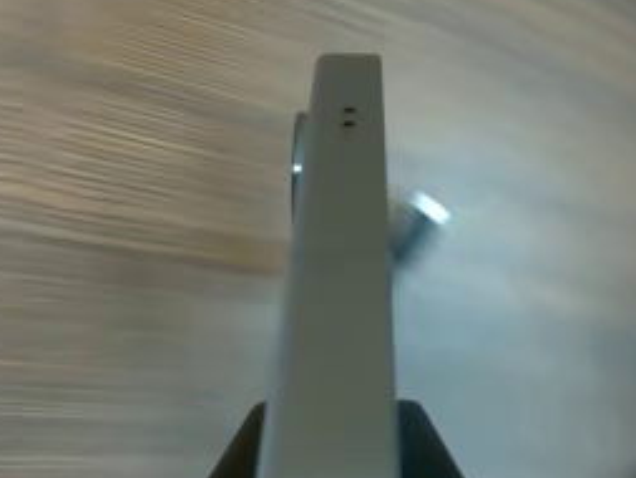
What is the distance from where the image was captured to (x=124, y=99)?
28.4 cm

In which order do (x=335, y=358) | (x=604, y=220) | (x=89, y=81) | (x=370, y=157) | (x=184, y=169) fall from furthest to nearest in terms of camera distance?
(x=604, y=220) → (x=184, y=169) → (x=89, y=81) → (x=370, y=157) → (x=335, y=358)

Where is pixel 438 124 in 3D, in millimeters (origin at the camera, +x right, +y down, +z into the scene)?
(52, -50, 350)

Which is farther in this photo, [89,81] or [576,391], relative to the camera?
[576,391]

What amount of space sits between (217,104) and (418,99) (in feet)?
0.30

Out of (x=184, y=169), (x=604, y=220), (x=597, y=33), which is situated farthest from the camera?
(x=604, y=220)

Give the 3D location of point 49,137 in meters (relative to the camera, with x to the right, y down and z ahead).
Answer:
(-0.091, -0.035, 0.276)

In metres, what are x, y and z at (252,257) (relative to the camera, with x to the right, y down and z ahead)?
(-0.025, 0.007, 0.322)

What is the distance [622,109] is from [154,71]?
0.789ft

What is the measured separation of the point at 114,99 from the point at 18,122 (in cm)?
3.2

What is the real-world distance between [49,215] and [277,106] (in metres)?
0.09

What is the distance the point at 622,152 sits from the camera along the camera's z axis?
40.8 centimetres

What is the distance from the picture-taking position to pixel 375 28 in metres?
0.33

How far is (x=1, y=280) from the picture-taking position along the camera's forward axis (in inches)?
11.03

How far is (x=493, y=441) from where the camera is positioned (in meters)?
0.41

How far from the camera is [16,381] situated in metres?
0.29

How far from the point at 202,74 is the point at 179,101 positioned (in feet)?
0.04

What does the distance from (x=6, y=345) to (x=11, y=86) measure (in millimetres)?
88

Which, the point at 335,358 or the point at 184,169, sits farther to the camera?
the point at 184,169

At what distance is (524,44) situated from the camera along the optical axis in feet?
1.19

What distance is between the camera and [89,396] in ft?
1.00

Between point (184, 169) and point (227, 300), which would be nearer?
point (184, 169)

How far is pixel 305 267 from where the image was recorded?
9.0cm
